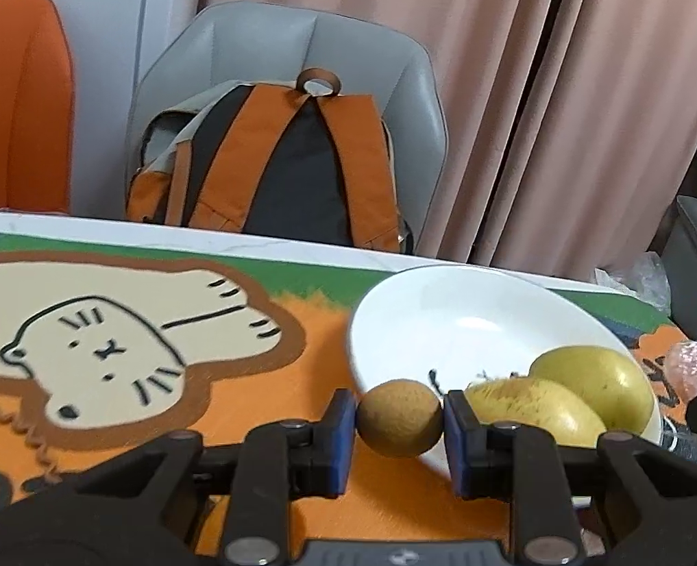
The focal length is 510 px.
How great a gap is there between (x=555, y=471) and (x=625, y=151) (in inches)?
71.31

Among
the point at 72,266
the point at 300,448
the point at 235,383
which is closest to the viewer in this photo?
the point at 300,448

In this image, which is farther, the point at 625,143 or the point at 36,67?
the point at 625,143

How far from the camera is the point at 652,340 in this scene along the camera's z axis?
41.6 centimetres

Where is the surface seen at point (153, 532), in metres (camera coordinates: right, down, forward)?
(-0.028, 0.035, 0.062)

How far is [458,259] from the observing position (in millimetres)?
1724

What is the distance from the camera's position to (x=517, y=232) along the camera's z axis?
1.69 meters

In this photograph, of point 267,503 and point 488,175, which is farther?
point 488,175

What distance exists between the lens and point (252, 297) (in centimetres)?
35.9

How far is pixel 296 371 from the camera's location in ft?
1.01

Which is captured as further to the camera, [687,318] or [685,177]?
[685,177]

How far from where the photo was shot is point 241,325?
333mm

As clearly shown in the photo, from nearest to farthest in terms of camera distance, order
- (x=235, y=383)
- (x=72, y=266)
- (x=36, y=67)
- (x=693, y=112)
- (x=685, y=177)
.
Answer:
(x=235, y=383) < (x=72, y=266) < (x=36, y=67) < (x=693, y=112) < (x=685, y=177)

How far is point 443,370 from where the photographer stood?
319mm

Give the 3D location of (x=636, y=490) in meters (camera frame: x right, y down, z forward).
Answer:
(0.046, 0.034, 0.068)

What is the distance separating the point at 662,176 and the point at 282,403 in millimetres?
1908

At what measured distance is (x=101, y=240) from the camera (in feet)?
1.25

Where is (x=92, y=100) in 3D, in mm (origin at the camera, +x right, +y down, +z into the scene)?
(-500, -345, 850)

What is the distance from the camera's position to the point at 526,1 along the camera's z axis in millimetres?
1242

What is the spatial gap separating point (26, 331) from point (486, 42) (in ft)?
4.58

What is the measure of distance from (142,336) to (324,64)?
22.63 inches

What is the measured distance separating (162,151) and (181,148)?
5.7 cm

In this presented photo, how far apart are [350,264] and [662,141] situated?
1.69 meters
